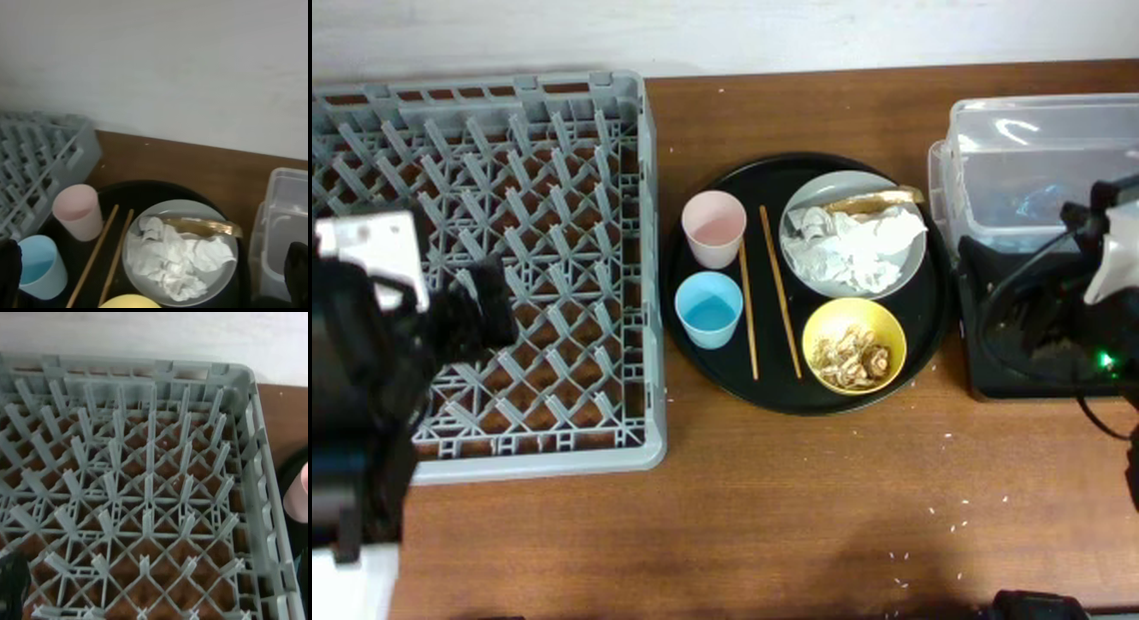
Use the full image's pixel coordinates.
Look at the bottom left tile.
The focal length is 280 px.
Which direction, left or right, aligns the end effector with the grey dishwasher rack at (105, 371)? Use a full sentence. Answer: To grasp the grey dishwasher rack at (105, 371), the jaws have to slide left.
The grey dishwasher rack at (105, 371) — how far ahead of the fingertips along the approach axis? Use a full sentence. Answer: In the gripper's forward direction, the gap from the tips to the grey dishwasher rack at (105, 371) measures 436 mm.
